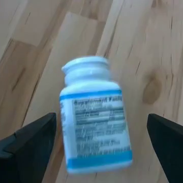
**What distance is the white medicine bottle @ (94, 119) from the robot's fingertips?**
About 10 millimetres.

